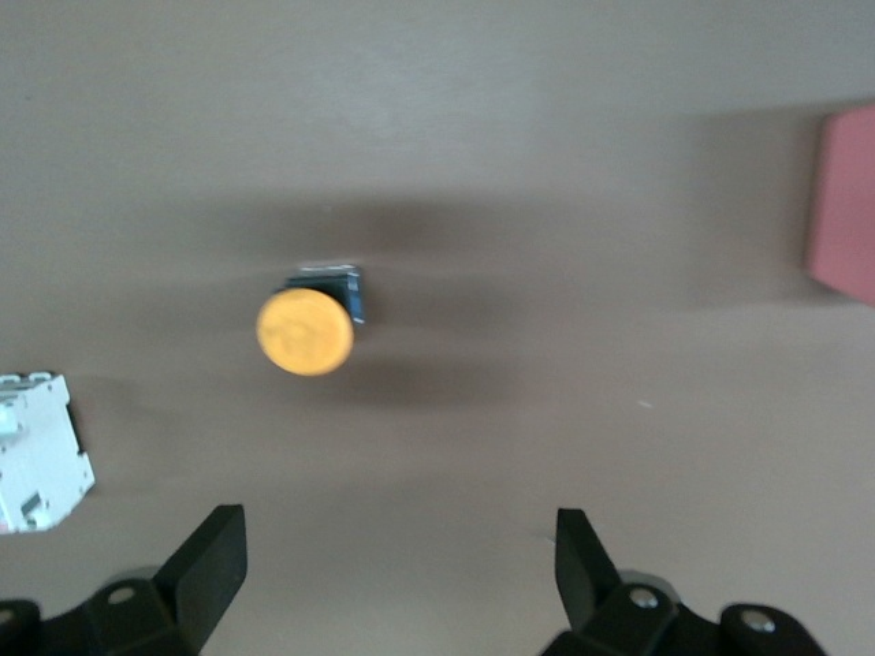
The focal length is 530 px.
For the yellow button seen at (305, 328), the width is 0.04 m.
